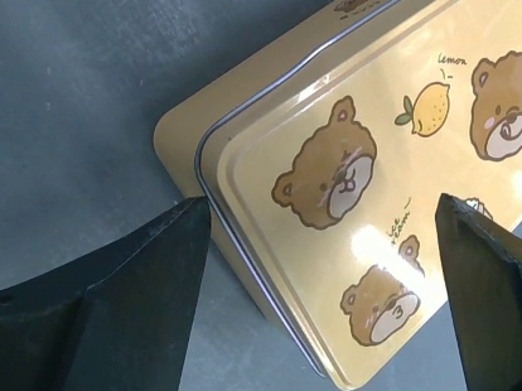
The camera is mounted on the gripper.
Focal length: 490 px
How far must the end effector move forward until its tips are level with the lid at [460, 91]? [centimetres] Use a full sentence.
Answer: The forward offset of the lid from the gripper's fingertips along the gripper's axis is 5.1 cm.
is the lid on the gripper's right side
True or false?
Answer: true
